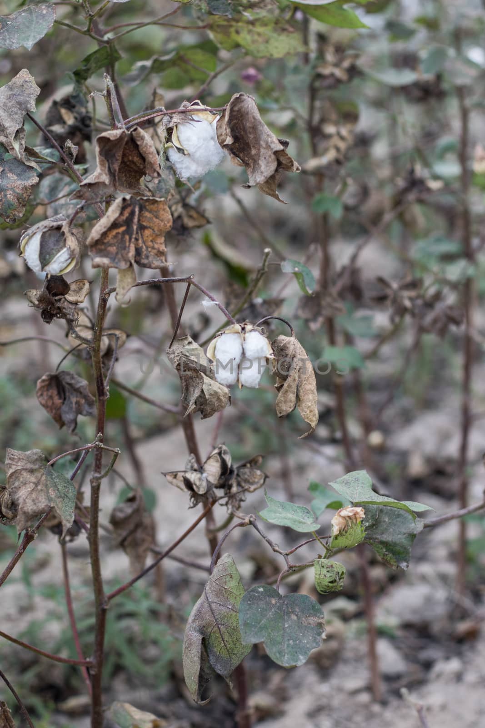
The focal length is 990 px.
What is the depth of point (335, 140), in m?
0.792
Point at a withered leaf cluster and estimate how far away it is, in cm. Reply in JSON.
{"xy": [254, 144], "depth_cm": 51.6}
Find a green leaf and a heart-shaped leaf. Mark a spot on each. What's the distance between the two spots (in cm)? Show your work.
Green leaf: pixel (214, 629), depth ≈ 54.5 cm
Heart-shaped leaf: pixel (281, 624), depth ≈ 52.6 cm
Gap in the image plane ≈ 3.7 cm
Depth gap = 54.5 − 52.6 = 1.9 cm
Straight-line distance = √(gap in the image plane² + depth gap²) = √(3.7² + 1.9²) = 4.2 cm
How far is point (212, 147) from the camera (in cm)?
52.1
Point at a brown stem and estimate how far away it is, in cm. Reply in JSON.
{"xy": [73, 615], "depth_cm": 70.0}
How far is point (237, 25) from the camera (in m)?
0.648
